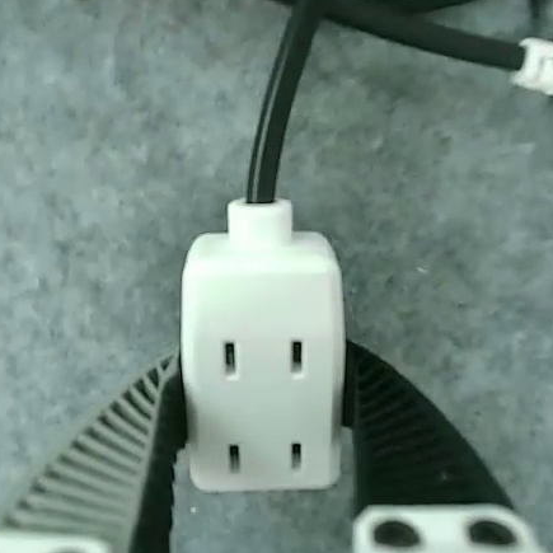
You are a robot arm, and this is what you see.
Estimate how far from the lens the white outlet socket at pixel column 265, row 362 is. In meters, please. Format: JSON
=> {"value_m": 0.106}
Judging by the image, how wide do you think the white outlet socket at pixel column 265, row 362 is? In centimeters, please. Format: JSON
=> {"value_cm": 3.1}
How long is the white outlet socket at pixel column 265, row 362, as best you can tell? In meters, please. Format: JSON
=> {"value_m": 0.056}
